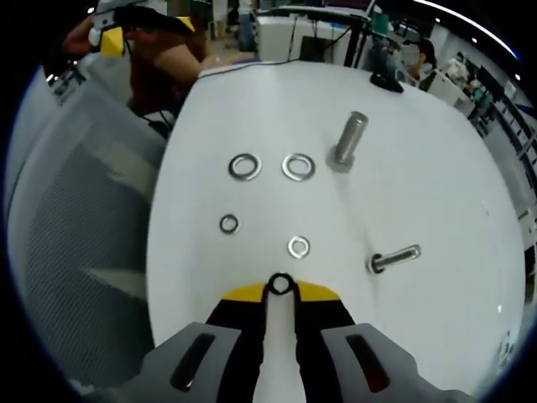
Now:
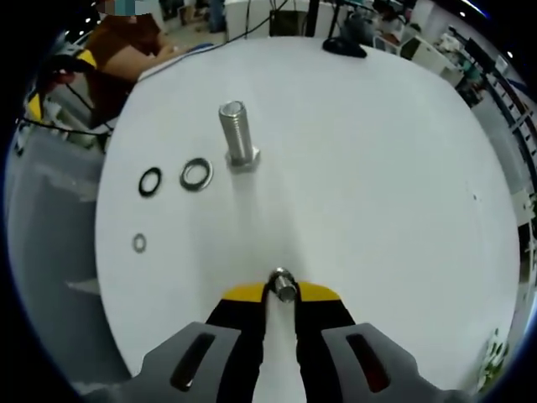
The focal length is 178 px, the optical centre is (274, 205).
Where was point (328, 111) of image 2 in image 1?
[387, 136]
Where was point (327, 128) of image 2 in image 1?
[389, 150]
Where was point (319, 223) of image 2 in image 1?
[396, 216]
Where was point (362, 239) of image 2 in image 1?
[421, 231]
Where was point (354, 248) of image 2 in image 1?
[418, 237]
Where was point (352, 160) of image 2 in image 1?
[409, 175]
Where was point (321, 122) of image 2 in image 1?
[385, 144]
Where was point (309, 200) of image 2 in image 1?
[388, 199]
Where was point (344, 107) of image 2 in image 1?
[396, 135]
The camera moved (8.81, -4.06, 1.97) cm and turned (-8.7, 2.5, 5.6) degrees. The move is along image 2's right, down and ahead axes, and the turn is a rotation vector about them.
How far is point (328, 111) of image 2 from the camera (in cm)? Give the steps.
Match in image 1: (387, 136)
Lens distortion: too large to triangulate
Estimated depth: about 19.1 cm
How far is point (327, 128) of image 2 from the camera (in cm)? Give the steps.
Match in image 1: (389, 150)
Lens distortion: too large to triangulate
Estimated depth: about 18.1 cm
